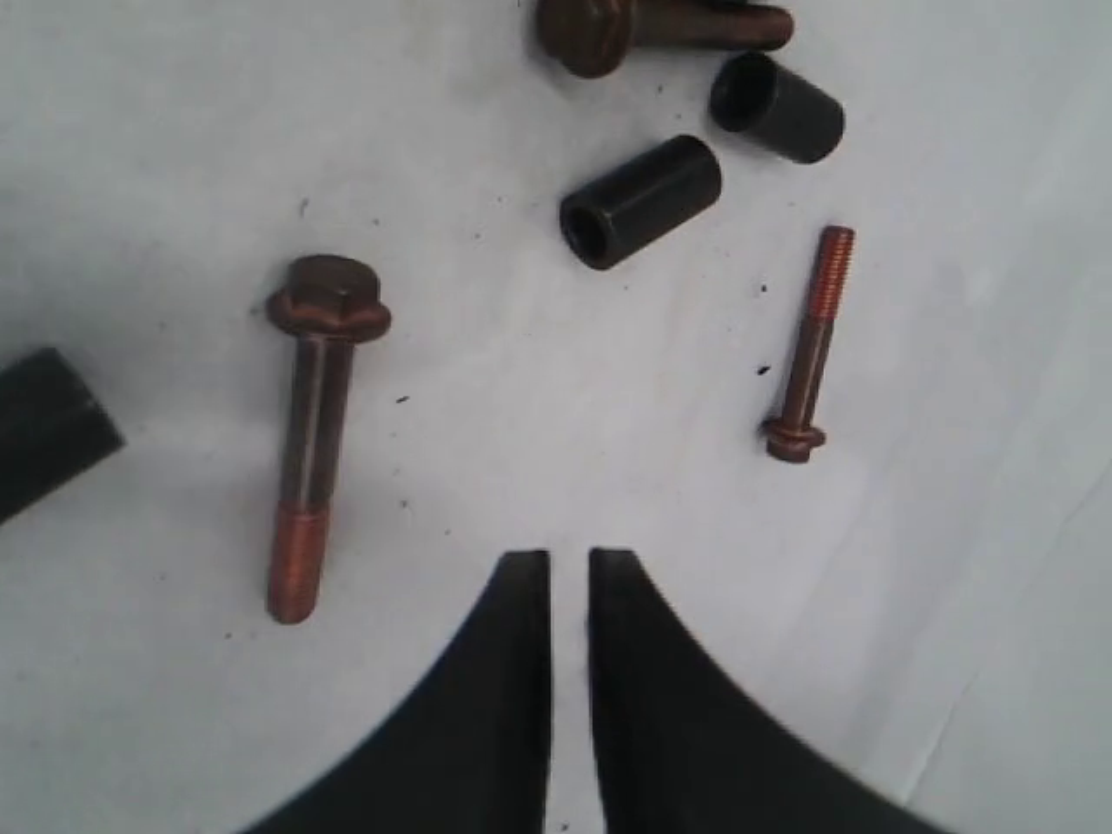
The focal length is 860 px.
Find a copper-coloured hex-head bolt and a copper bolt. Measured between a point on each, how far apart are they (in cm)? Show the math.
Copper-coloured hex-head bolt: pixel (588, 35), depth ≈ 15.6 cm
Copper bolt: pixel (793, 435), depth ≈ 27.1 cm
Offset across the image ≈ 10.6 cm
Depth offset = 27.1 - 15.6 = 11.5 cm
Total distance = √(offset across the image² + depth offset²) = √(10.6² + 11.5²) = 15.6 cm
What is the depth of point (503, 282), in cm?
18.2
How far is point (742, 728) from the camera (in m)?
0.074
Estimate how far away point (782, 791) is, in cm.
6.4
